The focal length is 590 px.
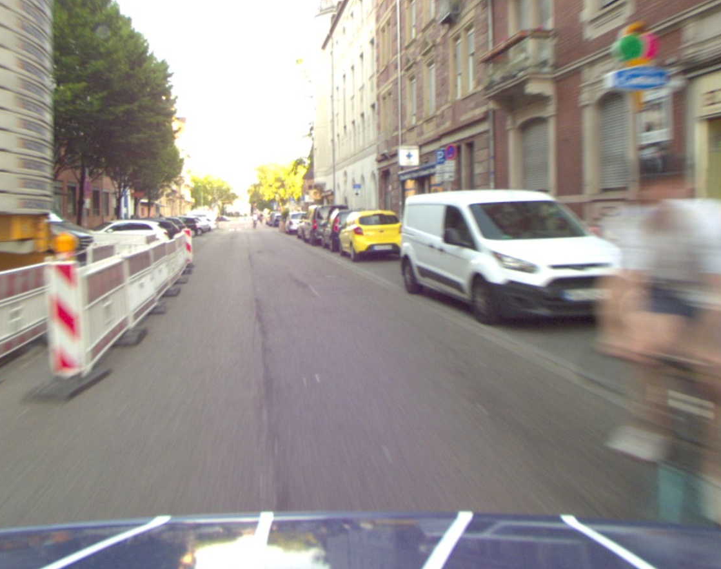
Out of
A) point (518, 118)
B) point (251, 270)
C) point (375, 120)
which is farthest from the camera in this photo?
point (375, 120)

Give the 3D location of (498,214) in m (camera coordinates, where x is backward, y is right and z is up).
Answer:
(-8.70, 1.87, 1.03)

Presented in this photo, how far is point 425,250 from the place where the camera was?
9.82m

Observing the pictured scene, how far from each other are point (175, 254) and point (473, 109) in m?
10.3

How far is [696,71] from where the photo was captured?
9692mm

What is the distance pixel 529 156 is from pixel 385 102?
49.7ft

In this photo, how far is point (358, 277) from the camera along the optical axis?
48.7 ft

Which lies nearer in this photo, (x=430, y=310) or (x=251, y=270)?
(x=430, y=310)

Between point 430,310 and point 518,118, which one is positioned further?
point 518,118

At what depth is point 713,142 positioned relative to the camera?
990 centimetres

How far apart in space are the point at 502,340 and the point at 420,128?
58.9ft

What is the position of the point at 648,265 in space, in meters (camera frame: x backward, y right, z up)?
(-2.82, 1.22, 0.10)

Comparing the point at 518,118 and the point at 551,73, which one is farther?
the point at 518,118

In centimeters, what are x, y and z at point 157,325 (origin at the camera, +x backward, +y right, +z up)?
(-895, -323, -64)

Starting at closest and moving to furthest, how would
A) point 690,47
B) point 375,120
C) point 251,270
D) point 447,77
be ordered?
point 690,47
point 251,270
point 447,77
point 375,120

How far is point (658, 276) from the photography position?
2809 millimetres

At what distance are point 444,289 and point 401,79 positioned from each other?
19.7 m

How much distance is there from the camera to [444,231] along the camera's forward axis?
9.19 meters

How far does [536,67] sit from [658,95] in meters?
5.10

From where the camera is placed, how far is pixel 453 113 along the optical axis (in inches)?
785

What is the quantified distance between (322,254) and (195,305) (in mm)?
11796

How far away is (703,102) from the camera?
974cm

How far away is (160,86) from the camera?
82.5 feet
